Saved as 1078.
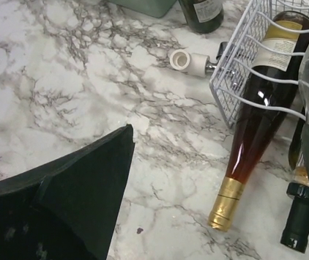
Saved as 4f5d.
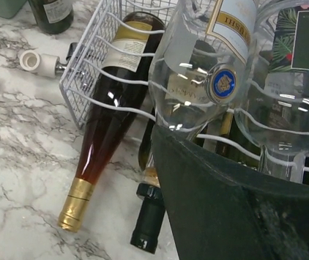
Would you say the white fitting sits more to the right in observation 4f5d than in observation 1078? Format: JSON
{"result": "no"}
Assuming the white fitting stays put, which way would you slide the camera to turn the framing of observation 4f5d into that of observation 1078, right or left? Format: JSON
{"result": "left"}
